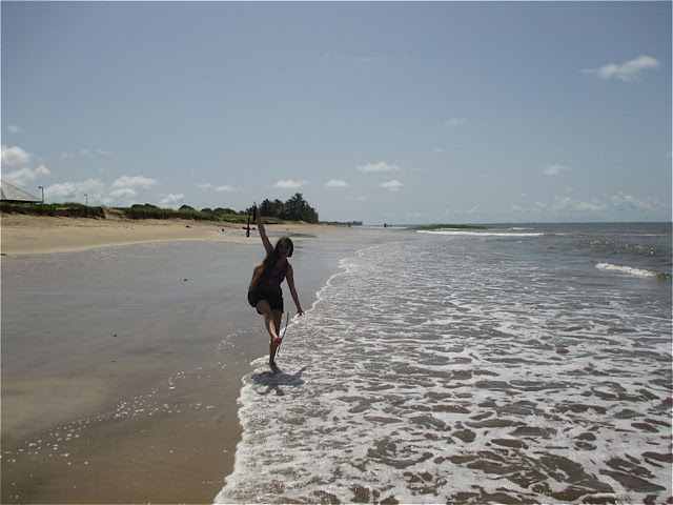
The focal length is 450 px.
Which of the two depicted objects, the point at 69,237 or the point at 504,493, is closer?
the point at 504,493

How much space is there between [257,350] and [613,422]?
4359 mm

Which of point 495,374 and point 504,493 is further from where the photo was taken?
point 495,374

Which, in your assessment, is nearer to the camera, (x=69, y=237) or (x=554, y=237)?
(x=69, y=237)

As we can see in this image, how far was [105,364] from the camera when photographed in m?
5.39

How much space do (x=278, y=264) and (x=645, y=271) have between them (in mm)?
17383

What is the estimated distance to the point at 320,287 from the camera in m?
12.6

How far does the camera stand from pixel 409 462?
368 cm

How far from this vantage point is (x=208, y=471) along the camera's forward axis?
3334 millimetres

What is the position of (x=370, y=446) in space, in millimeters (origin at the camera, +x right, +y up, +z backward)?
(296, -1682, -3908)

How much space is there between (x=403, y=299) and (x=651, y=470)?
24.4 ft

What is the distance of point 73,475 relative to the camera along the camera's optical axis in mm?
3188

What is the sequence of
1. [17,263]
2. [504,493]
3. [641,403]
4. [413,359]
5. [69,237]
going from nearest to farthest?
[504,493]
[641,403]
[413,359]
[17,263]
[69,237]

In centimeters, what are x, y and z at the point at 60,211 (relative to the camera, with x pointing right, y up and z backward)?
(-2167, 318, -3541)

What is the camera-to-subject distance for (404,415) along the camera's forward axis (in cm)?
454

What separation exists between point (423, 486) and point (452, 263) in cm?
1809

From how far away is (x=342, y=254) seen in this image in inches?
1028

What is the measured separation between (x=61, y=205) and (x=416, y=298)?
1425 inches

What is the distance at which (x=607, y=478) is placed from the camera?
355 centimetres

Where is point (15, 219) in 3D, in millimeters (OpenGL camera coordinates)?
(-20694, 2134, -29047)

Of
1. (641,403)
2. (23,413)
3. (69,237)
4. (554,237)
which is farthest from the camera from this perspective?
(554,237)

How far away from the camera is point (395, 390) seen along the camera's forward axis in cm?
519

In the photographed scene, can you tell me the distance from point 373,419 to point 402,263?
53.1 ft
